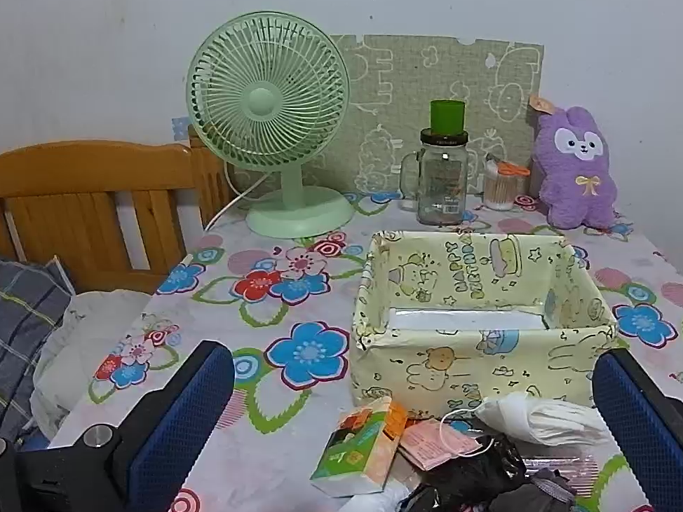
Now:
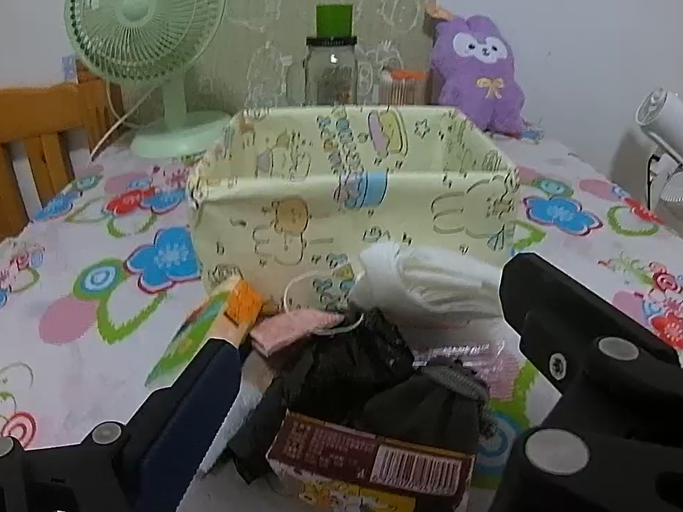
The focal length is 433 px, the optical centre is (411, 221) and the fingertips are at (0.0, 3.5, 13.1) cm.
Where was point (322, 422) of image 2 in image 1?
out of view
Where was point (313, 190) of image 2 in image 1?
[460, 343]
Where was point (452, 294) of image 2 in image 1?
[562, 432]
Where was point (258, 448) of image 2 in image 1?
out of view
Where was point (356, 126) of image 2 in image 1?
[479, 251]
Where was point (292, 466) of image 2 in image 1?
out of view
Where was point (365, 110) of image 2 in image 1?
[488, 237]
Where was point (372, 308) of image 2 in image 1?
[500, 433]
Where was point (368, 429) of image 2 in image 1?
out of view
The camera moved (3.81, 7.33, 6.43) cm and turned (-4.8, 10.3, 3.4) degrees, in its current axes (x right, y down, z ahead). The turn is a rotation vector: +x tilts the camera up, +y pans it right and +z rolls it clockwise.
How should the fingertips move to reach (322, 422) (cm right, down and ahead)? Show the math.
Same point in image 1: out of view, so can't triangulate
Depth ≈ 14.6 cm
Right of the camera ≈ -3.3 cm
Down from the camera ≈ 7.5 cm
From the fingertips = (right, down, depth) - fingertips = (-3.3, 7.5, 14.6) - (0.0, 3.5, 13.1) = (-3.3, 4.0, 1.5) cm
Between the fingers? no
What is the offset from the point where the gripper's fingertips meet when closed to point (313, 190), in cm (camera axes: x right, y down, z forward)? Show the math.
Same point in image 1: (460, 343)
Lens distortion: small
With the camera's turn undone = (460, 343) rotated by (4.8, -10.3, -3.4) degrees = (388, 303)
Parallax in y = 303 - 190 = 113 px
Pixels from centre = 303 - 221 = 82 px
Depth = (focal length · move down - pixels from centre · move ahead) / parallax = (433 · 7.33 - 82 · 6.43) / 113 = (3173.89 - 527.26) / 113 = 2646.63 / 113 = 23.4 cm
Right of the camera = (x - centre x) · depth / focal length = (313 - 411) · 23.4 / 433 = -5.3 cm
Down from the camera = (y - centre y) · depth / focal length = (190 - 221) · 23.4 / 433 = -1.7 cm
From the fingertips = (right, down, depth) - fingertips = (-5.3, -1.7, 23.4) - (0.0, 3.5, 13.1) = (-5.3, -5.2, 10.3) cm
Between the fingers? no
